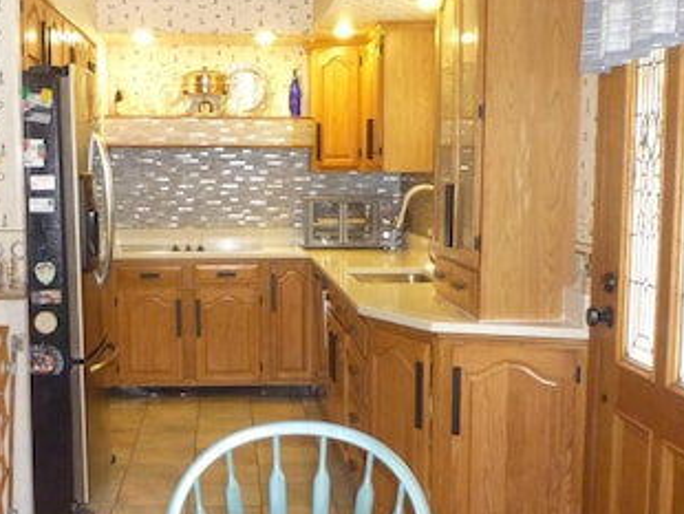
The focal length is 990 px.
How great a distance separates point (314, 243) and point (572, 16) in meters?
3.27

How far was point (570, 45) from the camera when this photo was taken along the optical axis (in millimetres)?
3308

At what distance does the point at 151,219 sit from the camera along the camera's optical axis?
253 inches

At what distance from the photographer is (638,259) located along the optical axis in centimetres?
291

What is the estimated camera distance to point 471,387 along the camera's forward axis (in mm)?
3220

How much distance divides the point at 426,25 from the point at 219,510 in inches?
115

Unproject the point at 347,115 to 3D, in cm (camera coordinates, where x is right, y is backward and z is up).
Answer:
(2, -604, 85)

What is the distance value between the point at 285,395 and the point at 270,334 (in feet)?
1.47

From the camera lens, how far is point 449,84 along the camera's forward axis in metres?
3.82

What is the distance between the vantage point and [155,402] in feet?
19.0

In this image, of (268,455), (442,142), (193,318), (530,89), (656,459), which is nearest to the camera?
(656,459)

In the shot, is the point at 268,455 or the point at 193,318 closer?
the point at 268,455

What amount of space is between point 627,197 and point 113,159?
4.13 metres

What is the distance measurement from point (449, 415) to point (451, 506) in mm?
295

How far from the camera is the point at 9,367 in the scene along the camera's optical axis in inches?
141

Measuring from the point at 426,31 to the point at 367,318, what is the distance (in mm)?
2283

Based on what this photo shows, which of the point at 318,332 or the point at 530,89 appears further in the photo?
the point at 318,332

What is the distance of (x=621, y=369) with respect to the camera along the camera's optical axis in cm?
295

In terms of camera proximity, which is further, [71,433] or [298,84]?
[298,84]

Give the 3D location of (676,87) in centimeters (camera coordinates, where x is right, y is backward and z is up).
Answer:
(85, -264, 43)

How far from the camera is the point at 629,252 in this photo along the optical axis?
116 inches

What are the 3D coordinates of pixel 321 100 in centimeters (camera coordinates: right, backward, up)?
(-14, -616, 96)

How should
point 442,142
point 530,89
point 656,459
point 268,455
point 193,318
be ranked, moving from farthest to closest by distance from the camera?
point 193,318 > point 268,455 > point 442,142 > point 530,89 > point 656,459
